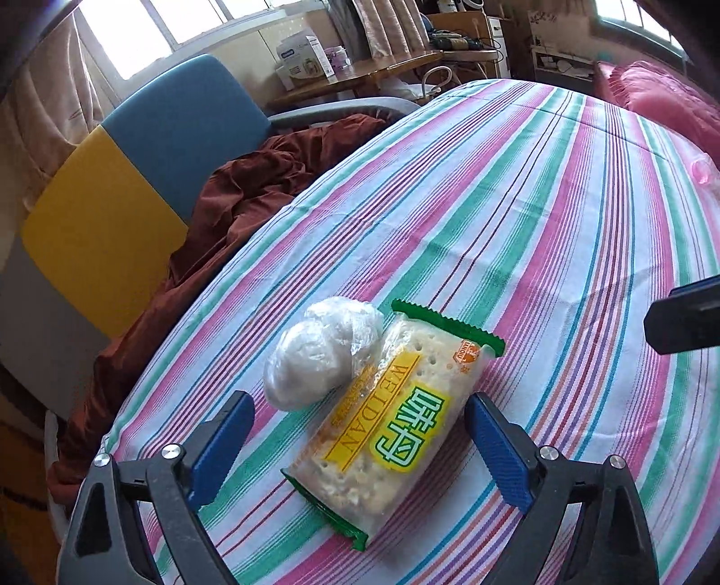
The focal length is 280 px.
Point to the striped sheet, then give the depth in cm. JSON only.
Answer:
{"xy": [540, 216], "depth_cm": 15.5}

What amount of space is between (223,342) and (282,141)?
1.403 feet

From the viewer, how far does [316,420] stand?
13.4cm

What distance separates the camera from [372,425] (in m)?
0.106

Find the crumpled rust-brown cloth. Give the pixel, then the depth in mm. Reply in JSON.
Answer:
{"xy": [252, 198], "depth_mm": 364}

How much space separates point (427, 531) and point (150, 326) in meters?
0.286

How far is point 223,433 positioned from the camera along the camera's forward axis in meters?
0.082

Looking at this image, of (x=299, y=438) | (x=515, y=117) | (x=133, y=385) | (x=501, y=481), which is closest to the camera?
(x=501, y=481)

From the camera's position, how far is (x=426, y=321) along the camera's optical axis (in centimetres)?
13.0

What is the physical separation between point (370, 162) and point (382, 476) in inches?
10.88

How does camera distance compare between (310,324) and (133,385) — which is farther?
(133,385)

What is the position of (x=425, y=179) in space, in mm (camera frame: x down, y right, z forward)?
(-117, 58, 213)

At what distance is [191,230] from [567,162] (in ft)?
1.545

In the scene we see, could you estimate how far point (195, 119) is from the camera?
49.3 centimetres

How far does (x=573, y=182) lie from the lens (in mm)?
160

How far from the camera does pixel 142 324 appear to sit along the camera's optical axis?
0.731 feet

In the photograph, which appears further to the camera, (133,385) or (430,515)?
(133,385)

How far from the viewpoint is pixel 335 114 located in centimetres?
48.7

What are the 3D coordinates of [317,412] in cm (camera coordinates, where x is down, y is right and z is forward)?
(5.1, -2.1, 13.6)
